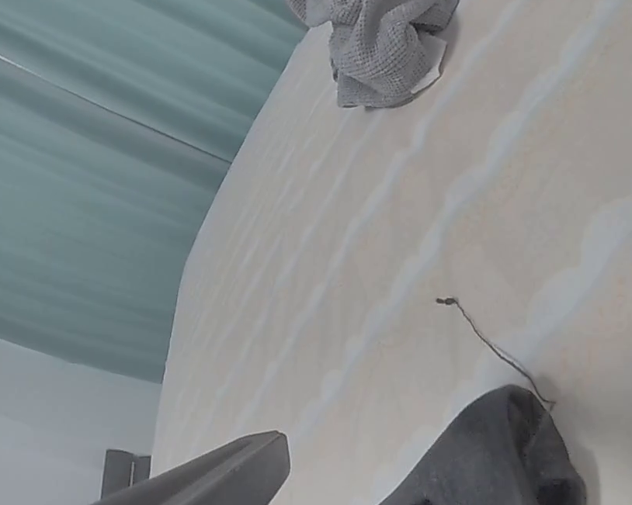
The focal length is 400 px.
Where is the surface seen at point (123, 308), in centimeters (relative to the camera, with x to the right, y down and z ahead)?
(-101.7, 28.6, 213.8)

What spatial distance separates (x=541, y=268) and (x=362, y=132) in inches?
9.16

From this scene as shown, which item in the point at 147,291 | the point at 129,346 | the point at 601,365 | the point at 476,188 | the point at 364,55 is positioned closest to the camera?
the point at 601,365

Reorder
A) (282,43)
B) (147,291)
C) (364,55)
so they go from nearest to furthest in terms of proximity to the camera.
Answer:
(364,55), (282,43), (147,291)

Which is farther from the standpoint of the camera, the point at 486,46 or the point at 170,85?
the point at 170,85

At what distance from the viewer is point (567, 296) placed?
11.2 centimetres

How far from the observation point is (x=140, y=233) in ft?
6.065

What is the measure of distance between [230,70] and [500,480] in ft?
5.107

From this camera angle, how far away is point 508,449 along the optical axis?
10.3 centimetres

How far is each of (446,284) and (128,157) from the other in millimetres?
1709

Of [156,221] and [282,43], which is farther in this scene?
[156,221]

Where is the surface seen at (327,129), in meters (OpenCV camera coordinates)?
(0.008, -0.130, 0.426)

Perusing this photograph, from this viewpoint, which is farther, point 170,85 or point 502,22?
point 170,85

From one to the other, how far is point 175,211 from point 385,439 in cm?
175.0

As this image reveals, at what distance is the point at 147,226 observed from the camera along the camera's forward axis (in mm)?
1831

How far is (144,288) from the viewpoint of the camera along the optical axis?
206.6 centimetres

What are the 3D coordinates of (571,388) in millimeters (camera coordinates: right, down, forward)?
(75, 43, 101)

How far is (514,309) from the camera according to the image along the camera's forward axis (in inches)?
5.18

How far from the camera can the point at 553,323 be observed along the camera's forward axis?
115 millimetres

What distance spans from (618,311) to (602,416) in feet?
0.104

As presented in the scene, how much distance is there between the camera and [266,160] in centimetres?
68.9

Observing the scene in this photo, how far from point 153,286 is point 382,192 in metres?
2.008

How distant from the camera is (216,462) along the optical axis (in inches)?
3.25
